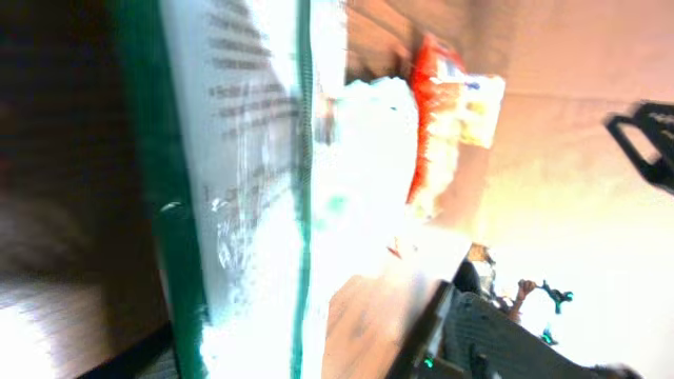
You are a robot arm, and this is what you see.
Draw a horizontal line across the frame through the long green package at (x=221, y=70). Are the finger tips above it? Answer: no
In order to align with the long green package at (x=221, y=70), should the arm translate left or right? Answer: left
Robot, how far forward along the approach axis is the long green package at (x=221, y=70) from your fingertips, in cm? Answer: 5.0
